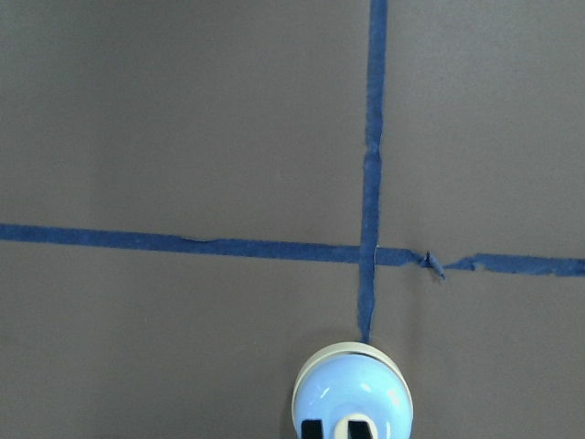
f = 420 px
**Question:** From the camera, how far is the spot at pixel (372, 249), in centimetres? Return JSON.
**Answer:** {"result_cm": 24.0}

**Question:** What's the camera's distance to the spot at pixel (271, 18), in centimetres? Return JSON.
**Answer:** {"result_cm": 25.1}

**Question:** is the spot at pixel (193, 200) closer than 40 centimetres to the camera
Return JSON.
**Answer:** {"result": true}

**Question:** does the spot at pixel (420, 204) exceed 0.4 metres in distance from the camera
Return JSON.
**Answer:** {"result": false}

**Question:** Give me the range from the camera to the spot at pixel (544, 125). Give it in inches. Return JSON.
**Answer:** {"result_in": 9.3}

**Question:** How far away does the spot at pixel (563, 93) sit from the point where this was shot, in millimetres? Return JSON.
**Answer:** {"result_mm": 237}

